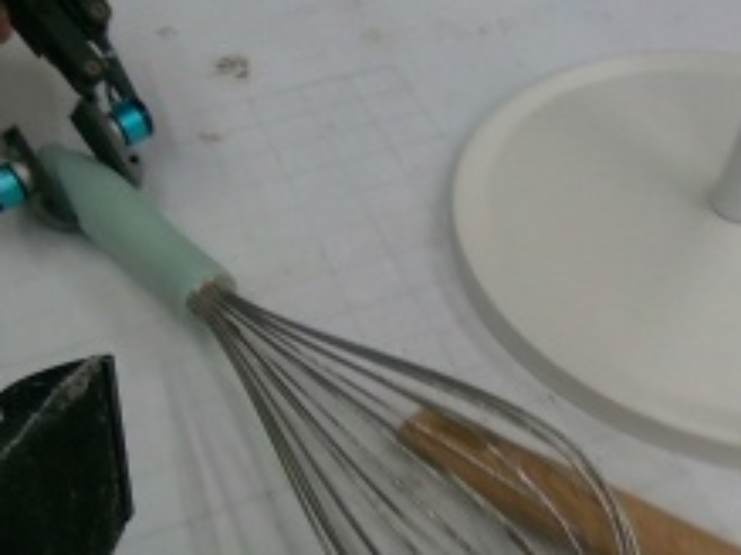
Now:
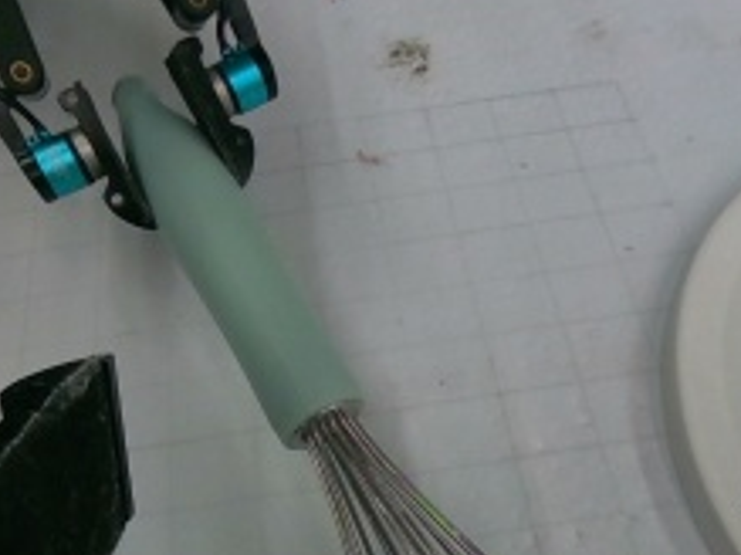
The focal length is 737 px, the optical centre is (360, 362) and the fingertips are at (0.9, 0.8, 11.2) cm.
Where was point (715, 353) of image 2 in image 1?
[482, 220]
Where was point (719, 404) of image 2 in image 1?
[491, 251]
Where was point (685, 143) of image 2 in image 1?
[448, 97]
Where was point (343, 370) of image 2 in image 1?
[211, 261]
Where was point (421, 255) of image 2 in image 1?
[259, 193]
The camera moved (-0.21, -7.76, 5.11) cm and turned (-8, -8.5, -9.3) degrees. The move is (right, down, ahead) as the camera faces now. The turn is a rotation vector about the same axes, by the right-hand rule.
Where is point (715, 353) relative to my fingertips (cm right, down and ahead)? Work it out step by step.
In image 1: (482, 220)
Lens distortion: small
With the camera's turn undone = (482, 220) rotated by (8, 8.5, 9.3) degrees = (637, 135)
Shift in y = 135 - 353 = -218 px
Pixels from centre = 135 - 362 = -227 px
Depth = (focal length * move down - pixels from centre * move ahead) / shift = (737 * (-7.76) - (-227) * 5.11) / (-218) = (-5719.12 - (-1159.97)) / (-218) = -4559.15 / (-218) = 20.9 cm
Right of the camera = (x - centre x) * depth / focal length = (715 - 360) * 20.9 / 737 = 10.1 cm
Down from the camera = (y - centre y) * depth / focal length = (353 - 362) * 20.9 / 737 = -0.3 cm
Offset = (right, down, depth) - fingertips = (10.1, -0.3, 20.9) - (0.9, 0.8, 11.2) = (9.2, -1.1, 9.7) cm
Between the fingers? no
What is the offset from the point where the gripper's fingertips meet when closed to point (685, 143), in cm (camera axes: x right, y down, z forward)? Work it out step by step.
In image 1: (448, 97)
Lens distortion: small
With the camera's turn undone = (448, 97) rotated by (8, 8.5, 9.3) degrees = (626, -8)
Shift in y = -8 - 143 = -151 px
Pixels from centre = -8 - 362 = -370 px
Depth = (focal length * move down - pixels from centre * move ahead) / shift = (737 * (-7.76) - (-370) * 5.11) / (-151) = (-5719.12 - (-1890.7)) / (-151) = -3828.42 / (-151) = 25.4 cm
Right of the camera = (x - centre x) * depth / focal length = (685 - 360) * 25.4 / 737 = 11.2 cm
Down from the camera = (y - centre y) * depth / focal length = (143 - 362) * 25.4 / 737 = -7.5 cm
Offset = (right, down, depth) - fingertips = (11.2, -7.5, 25.4) - (0.9, 0.8, 11.2) = (10.3, -8.3, 14.2) cm
Between the fingers? no
